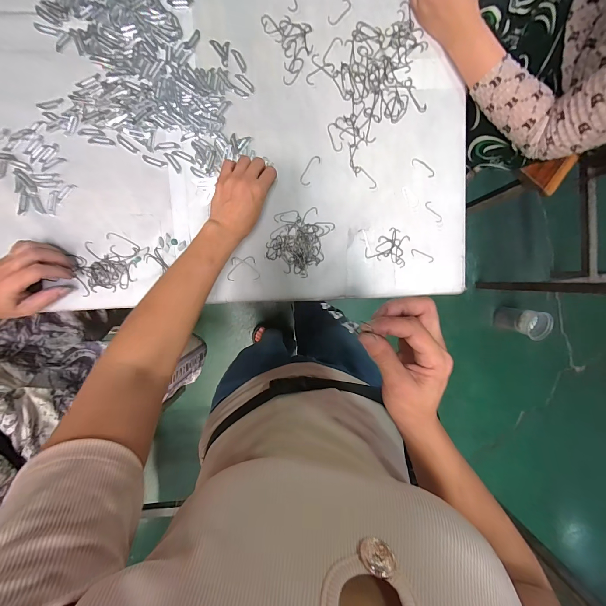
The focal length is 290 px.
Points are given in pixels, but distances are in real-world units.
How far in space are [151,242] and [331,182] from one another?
0.292 metres

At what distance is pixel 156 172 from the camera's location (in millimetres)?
441

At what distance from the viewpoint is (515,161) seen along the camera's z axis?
0.591m

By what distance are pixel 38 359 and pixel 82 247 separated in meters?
0.226

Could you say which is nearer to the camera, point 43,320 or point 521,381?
point 43,320

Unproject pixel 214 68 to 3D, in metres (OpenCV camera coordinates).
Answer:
(-0.130, -0.345, 0.432)

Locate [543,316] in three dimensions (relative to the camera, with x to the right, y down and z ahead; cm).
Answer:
(98.5, 5.4, 120.2)

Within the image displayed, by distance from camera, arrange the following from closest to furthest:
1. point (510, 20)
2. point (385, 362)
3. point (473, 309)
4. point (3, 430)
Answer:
1. point (385, 362)
2. point (3, 430)
3. point (510, 20)
4. point (473, 309)

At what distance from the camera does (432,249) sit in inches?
19.26

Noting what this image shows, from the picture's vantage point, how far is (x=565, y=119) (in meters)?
0.396

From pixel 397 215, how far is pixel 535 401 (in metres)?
1.508

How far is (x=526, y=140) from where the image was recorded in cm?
44.2

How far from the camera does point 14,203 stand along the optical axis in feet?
1.379

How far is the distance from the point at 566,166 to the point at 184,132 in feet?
2.649

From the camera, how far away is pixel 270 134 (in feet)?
1.482

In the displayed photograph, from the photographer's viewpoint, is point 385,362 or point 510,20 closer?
point 385,362

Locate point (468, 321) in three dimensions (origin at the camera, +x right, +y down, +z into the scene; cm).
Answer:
(78.4, 8.7, 138.8)

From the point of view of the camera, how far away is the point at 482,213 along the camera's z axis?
1254 mm

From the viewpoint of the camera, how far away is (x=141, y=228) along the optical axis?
0.446 m

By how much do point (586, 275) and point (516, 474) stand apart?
3.377ft

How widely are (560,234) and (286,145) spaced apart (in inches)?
59.53

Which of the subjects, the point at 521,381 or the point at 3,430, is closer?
the point at 3,430

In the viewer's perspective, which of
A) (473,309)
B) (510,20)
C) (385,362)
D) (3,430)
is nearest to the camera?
(385,362)
